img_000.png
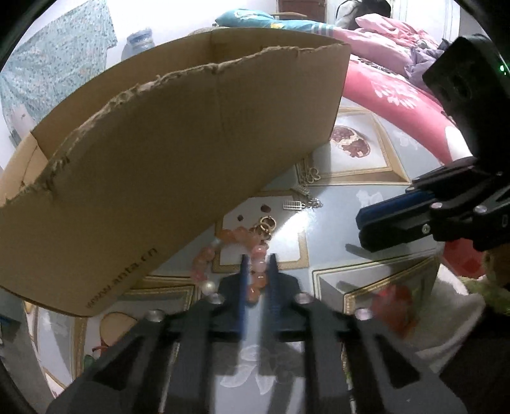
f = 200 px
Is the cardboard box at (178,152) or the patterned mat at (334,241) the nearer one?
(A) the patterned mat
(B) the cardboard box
B
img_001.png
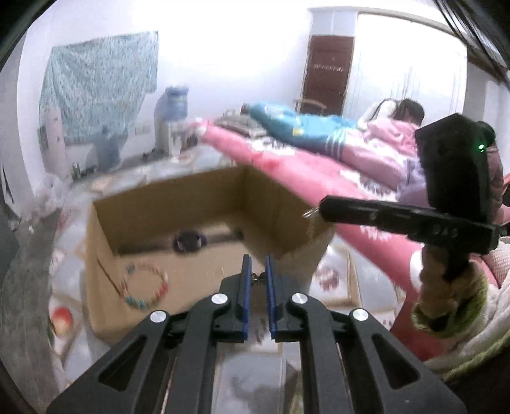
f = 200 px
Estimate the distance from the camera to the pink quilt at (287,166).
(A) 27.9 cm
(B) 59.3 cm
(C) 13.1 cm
B
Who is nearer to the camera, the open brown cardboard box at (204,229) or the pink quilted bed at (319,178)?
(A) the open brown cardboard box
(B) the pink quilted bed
A
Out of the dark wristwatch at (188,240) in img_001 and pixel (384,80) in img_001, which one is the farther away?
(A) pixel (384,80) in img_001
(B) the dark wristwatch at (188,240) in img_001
A
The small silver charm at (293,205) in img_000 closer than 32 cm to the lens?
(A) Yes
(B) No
A
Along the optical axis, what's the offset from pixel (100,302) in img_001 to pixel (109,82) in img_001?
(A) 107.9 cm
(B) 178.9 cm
A
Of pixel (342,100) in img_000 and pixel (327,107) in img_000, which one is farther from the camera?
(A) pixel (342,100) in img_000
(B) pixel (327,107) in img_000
A
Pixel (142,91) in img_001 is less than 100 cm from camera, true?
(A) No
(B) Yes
A
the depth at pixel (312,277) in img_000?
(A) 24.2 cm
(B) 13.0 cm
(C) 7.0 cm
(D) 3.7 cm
B
